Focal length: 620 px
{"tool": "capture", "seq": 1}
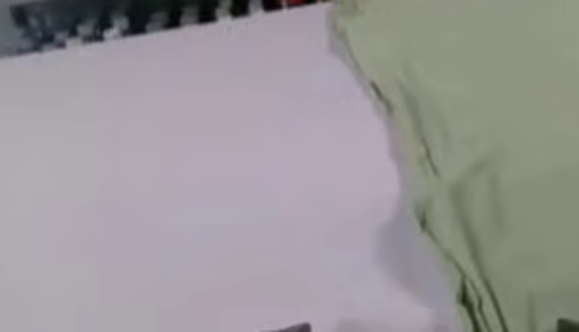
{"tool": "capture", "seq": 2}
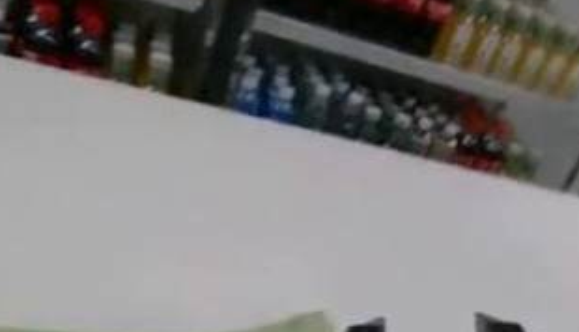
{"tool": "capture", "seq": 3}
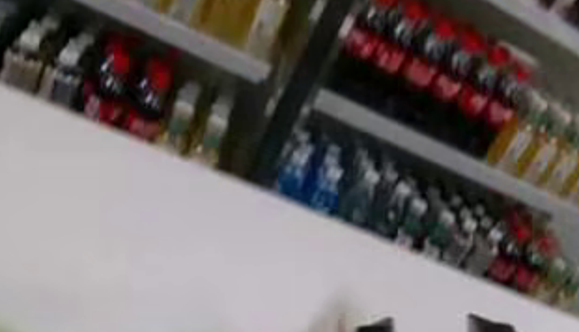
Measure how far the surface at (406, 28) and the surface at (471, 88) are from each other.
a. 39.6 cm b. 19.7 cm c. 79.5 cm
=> b
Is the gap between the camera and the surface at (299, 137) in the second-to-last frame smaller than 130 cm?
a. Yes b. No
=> a
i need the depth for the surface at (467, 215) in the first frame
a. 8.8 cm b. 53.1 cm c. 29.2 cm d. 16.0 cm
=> c
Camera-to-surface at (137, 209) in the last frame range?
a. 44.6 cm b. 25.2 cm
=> a
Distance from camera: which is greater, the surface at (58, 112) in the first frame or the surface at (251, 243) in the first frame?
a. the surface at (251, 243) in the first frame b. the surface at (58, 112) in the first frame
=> b
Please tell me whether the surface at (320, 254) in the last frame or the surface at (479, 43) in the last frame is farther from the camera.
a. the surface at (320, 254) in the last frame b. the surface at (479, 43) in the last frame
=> b
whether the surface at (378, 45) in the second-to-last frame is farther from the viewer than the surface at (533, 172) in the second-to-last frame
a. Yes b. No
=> b
